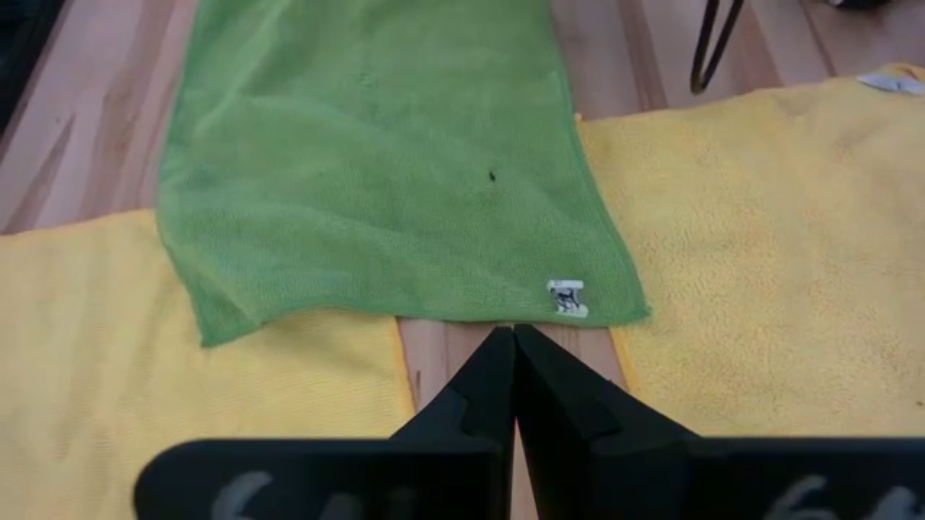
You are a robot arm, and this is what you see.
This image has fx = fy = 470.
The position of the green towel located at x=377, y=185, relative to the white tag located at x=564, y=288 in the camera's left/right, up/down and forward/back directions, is 11.5 cm to the left, 6.5 cm up and 3.0 cm forward.
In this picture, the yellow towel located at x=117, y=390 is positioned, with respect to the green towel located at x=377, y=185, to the left.
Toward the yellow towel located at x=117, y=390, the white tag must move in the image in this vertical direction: down.
